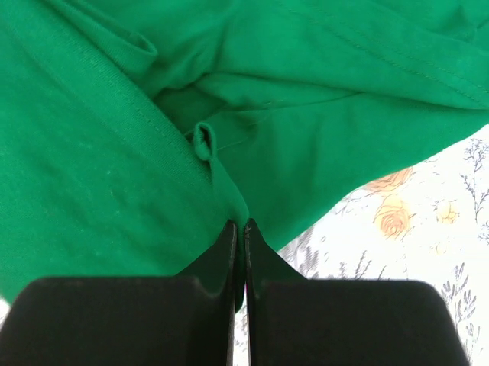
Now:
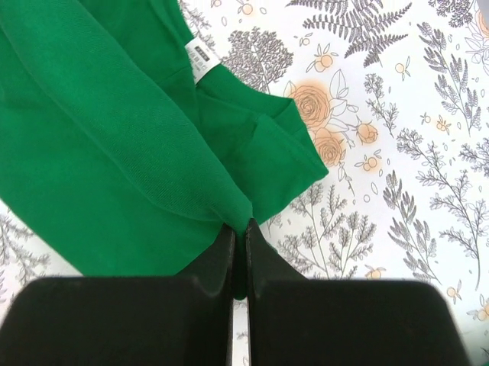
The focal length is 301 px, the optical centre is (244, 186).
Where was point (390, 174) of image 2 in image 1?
[458, 266]
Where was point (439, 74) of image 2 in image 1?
out of view
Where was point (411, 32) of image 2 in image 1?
out of view
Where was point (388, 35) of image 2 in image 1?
out of view
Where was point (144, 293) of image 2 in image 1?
on the gripper
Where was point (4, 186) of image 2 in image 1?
out of view
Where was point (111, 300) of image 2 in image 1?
on the gripper
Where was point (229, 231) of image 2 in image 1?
on the gripper
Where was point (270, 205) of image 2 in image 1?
hidden
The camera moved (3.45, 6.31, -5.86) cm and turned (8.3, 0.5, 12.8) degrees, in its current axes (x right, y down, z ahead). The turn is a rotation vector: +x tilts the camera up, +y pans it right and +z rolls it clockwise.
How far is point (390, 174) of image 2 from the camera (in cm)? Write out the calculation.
Match in image 1: (458, 266)
Lens distortion: small
Corrected for the turn = (458, 266) rotated by (-8.3, -0.5, -12.8) degrees = (480, 262)
Shift in x = 480 - 390 = 90 px
Pixels from centre = 480 - 244 = 236 px
Depth = (focal length · move right - pixels from centre · move ahead) / shift = (301 · 3.45 - 236 · (-5.86)) / 90 = (1038.45 - (-1382.96)) / 90 = 2421.41 / 90 = 26.9 cm
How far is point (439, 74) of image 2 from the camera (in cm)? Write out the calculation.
Match in image 1: out of view, so can't triangulate
Depth by eye ≈ 26.6 cm
